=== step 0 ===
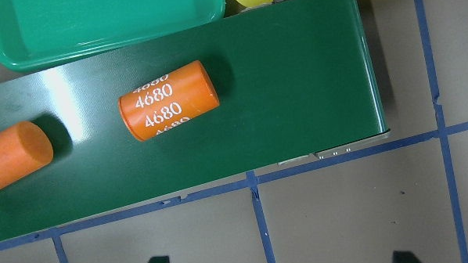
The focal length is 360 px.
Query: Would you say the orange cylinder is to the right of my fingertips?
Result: Nope
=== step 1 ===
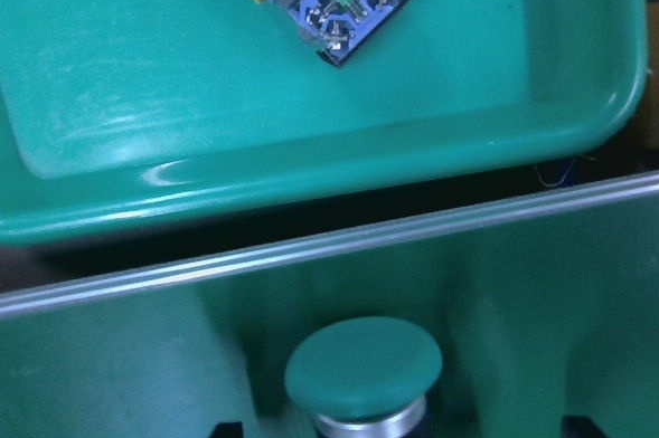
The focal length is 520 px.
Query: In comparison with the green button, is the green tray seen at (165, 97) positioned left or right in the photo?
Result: Left
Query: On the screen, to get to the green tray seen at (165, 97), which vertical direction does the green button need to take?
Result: Up
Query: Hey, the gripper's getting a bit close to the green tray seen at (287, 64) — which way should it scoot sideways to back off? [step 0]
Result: Left
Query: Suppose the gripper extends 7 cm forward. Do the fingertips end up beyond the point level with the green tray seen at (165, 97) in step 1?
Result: Yep
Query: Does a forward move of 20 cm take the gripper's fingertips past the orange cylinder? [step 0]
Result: Yep
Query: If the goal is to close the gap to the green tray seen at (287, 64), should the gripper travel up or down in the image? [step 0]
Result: Up
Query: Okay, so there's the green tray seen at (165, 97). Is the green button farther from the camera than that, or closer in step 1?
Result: Closer
